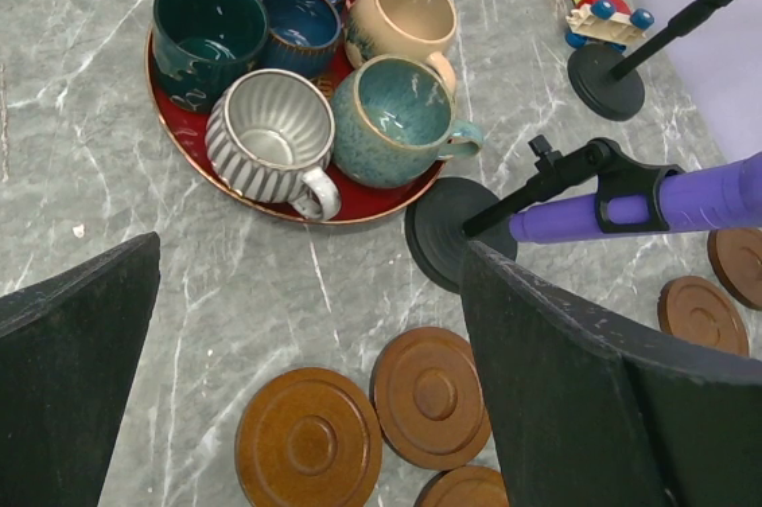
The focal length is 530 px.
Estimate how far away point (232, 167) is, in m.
0.398
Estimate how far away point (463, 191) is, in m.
0.511
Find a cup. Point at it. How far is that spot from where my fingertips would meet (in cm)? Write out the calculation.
Where the fingertips would meet: pixel (308, 250), depth ≈ 14.9 cm
Cup: pixel (269, 133), depth ≈ 45.9 cm
Forward = object depth - fingertip depth = 45.9 - 14.9 = 31.0 cm
Right of the fingertips ≈ -4.6 cm
Down from the fingertips ≈ -6.4 cm
Straight-line distance = √(forward² + right² + down²) = √(31.0² + (-4.6)² + (-6.4)²) = 32.0 cm
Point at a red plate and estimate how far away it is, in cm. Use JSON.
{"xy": [365, 203], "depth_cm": 47.4}
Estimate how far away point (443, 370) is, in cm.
43.8
